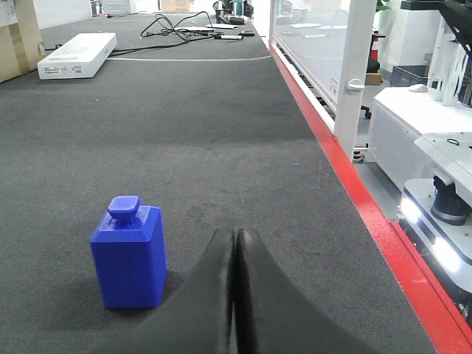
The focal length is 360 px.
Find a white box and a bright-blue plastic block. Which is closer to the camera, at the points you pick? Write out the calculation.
White box: at (81, 57), depth ≈ 106.7 cm
Bright-blue plastic block: at (127, 241), depth ≈ 27.3 cm
Compare the depths: 27.3 < 106.7
Closer to the camera: bright-blue plastic block
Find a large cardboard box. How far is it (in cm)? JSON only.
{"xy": [22, 47], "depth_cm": 105.7}
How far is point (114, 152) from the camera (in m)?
0.589
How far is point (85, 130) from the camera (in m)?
0.677
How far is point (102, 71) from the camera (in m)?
1.099
